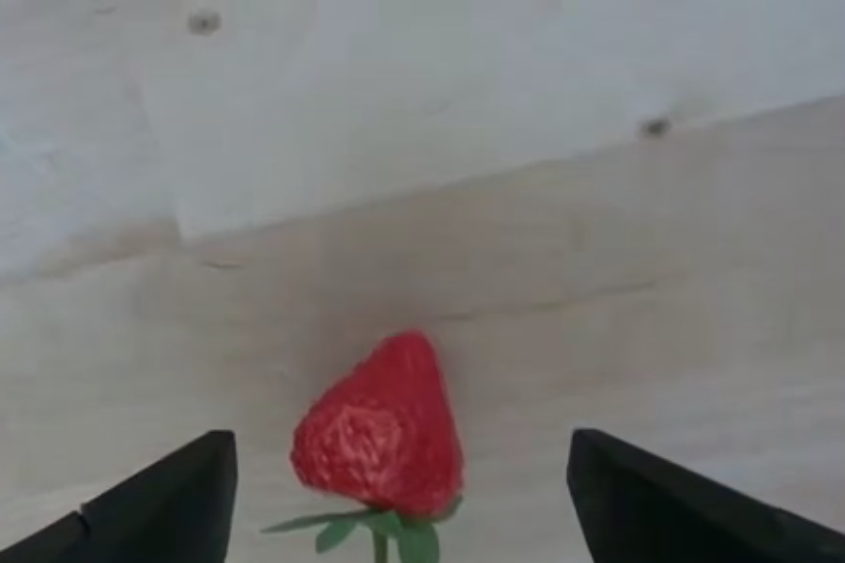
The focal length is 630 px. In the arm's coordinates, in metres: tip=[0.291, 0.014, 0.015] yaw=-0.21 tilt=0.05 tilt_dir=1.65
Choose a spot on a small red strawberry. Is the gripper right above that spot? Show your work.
Small red strawberry: pixel (379, 420)
Where the gripper would land: (409, 463)
Error right in the image: about -0.005 m
Error up in the image: about 0.008 m
Image right, in the arm's axes = (cos(yaw), sin(yaw)) = (cos(-0.21), sin(-0.21)) = (0.978, -0.208)
Image up, in the arm's axes = (-sin(yaw), cos(yaw)) = (0.208, 0.978)
Move = error right * image right + error up * image up = -0.005 * (0.978, -0.208) + 0.008 * (0.208, 0.978) = (-0.003, 0.009) m
Target = tip + move = (0.291, 0.014) + (-0.003, 0.009) = (0.288, 0.023) m
Length of the move = sqrt((-0.003)^2 + 0.009^2) = 0.009 m
Lined up (within 0.02 m)? 0.009 < 0.02, so yes
